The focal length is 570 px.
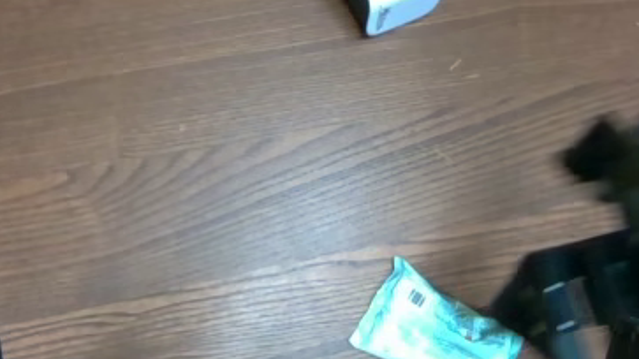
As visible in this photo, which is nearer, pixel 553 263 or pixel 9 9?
pixel 553 263

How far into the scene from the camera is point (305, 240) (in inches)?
20.50

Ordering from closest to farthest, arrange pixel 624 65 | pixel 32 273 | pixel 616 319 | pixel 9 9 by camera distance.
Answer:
pixel 616 319 < pixel 32 273 < pixel 9 9 < pixel 624 65

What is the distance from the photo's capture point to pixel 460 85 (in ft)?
1.939

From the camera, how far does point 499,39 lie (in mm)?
615

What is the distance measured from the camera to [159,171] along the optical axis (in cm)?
51.8

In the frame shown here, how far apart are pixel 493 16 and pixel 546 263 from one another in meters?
0.372

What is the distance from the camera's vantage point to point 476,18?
2.027 ft

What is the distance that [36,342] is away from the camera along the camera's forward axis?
463 millimetres

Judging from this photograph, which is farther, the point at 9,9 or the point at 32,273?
the point at 9,9

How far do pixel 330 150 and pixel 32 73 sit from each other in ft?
0.959

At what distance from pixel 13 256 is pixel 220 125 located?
0.697 ft

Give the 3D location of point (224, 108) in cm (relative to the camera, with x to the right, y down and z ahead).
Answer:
(-9.2, -6.9, 54.5)

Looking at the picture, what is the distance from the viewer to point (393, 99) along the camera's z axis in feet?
1.886

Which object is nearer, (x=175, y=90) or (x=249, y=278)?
(x=249, y=278)

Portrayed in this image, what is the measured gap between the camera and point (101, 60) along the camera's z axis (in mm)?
539

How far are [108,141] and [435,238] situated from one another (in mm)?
316

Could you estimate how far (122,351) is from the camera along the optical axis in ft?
1.546

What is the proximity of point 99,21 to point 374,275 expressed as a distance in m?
0.361

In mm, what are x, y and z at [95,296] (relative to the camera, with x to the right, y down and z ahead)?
(-189, 99, 480)

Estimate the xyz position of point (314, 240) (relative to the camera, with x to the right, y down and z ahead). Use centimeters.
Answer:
(-0.5, 5.4, 52.2)

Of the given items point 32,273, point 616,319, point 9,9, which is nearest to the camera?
point 616,319

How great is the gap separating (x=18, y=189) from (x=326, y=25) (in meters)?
0.334
